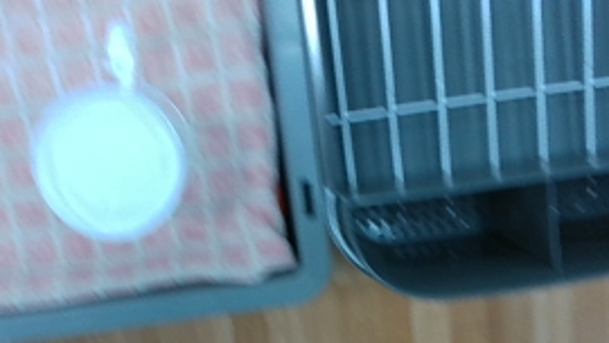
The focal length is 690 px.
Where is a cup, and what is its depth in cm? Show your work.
Position in the image: (109, 161)
Edge pixels: (35, 177), (164, 113)
Size in the image = sqrt((164 - 35)^2 + (177 - 113)^2) = 144 px
True size ≈ 6.5 cm
Depth = focal length * true size / size in the image = 690 * 6.5 / 144 = 31.1 cm
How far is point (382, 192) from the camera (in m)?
0.357
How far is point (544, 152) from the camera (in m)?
0.444
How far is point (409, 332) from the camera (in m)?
0.518
